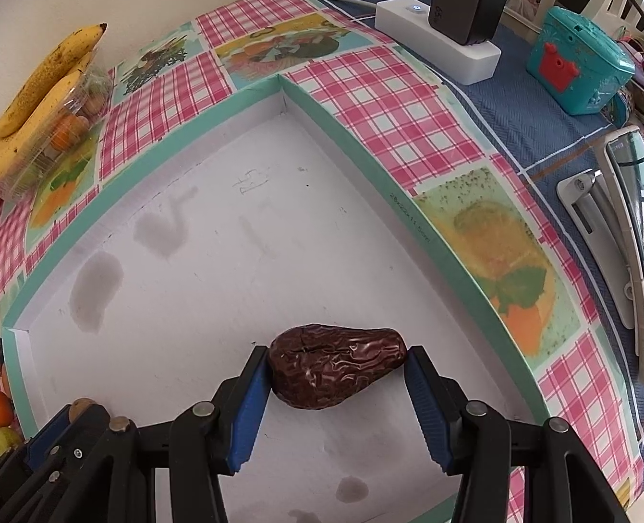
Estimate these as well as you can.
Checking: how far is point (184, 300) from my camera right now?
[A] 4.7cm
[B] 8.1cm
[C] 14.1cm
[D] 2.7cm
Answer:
[C] 14.1cm
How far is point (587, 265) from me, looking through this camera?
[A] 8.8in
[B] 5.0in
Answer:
[B] 5.0in
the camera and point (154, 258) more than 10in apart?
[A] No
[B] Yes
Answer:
[A] No
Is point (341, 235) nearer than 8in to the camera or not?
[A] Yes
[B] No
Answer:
[A] Yes
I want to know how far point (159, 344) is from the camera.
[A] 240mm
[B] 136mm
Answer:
[B] 136mm
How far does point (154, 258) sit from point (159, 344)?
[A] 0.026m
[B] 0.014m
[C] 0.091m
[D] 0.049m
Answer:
[D] 0.049m
